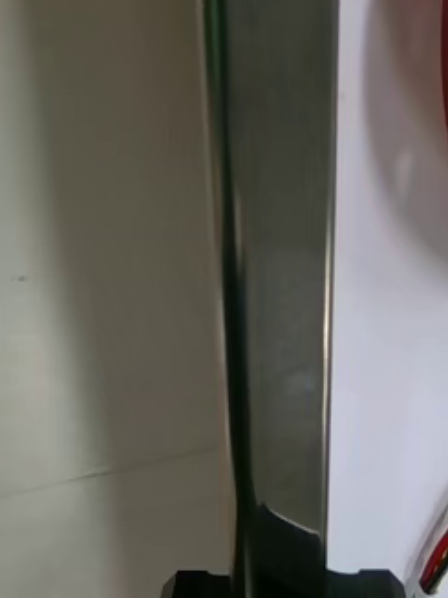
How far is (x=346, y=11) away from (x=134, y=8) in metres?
0.04

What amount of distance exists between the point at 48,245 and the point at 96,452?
1.73 inches

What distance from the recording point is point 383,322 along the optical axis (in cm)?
15.1

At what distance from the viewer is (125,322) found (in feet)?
0.43

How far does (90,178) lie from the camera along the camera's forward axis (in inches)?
4.59

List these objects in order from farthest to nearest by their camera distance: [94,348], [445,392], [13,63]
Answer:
1. [445,392]
2. [94,348]
3. [13,63]

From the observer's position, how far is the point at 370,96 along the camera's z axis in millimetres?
126

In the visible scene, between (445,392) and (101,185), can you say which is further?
(445,392)

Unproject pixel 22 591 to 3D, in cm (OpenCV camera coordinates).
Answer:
(-3.9, 5.8, 15.1)

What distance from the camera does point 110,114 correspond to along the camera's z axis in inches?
4.46

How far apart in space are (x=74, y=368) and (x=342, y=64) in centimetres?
7.1

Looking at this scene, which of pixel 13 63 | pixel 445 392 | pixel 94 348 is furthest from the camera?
pixel 445 392

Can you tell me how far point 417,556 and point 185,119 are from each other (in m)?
0.14

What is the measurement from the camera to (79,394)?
0.14 metres

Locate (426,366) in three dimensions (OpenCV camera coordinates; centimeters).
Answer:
(4.6, 1.5, 16.1)

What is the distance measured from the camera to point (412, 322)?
0.505 ft

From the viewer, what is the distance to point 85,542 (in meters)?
0.15

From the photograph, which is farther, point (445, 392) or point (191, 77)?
point (445, 392)

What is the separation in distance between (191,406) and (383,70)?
7.4cm

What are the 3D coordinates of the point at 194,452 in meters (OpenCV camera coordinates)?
(-0.006, 0.031, 0.151)

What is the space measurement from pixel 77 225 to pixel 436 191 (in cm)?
7.0

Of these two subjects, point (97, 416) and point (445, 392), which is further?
point (445, 392)

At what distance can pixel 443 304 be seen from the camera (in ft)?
0.51
